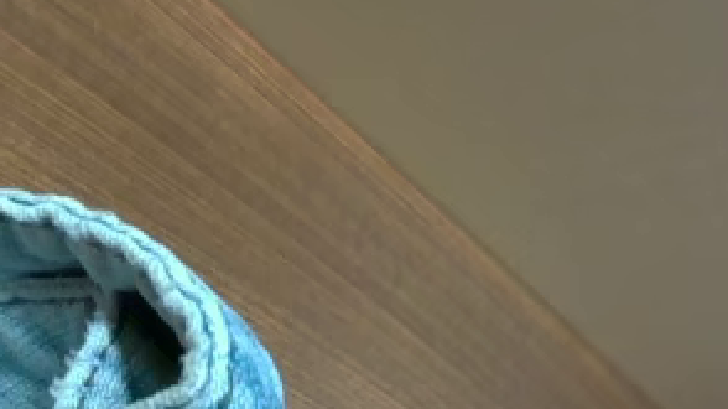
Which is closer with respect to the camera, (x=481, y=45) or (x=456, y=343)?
(x=481, y=45)

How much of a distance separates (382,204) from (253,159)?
101mm

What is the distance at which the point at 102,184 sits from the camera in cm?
31.2

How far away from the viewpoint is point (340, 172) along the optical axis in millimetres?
444

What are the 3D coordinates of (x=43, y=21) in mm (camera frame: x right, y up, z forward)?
(-132, 76, 313)

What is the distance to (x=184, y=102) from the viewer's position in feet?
1.20

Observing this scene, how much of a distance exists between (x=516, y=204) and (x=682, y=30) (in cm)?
14.8

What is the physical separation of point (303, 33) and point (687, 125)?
0.637 ft

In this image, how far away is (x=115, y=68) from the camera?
1.105ft

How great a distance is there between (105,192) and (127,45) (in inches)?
2.93

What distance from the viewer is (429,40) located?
406 mm

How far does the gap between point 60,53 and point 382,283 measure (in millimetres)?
213

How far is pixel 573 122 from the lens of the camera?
1.436ft

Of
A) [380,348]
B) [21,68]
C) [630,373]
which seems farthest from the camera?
[630,373]

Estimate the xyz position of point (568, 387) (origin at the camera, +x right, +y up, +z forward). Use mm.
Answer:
(133, -123, 574)

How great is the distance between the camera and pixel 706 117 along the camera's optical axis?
0.42 meters

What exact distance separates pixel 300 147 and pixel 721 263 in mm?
266

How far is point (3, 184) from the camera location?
0.905ft

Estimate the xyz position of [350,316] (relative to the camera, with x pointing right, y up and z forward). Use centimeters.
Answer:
(-0.9, -5.6, 41.3)

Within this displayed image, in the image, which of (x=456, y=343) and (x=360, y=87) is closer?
(x=360, y=87)

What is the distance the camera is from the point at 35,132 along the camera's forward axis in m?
0.29

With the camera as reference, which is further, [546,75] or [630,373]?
[630,373]

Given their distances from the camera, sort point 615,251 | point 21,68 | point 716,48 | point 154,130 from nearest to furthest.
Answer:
1. point 21,68
2. point 154,130
3. point 716,48
4. point 615,251
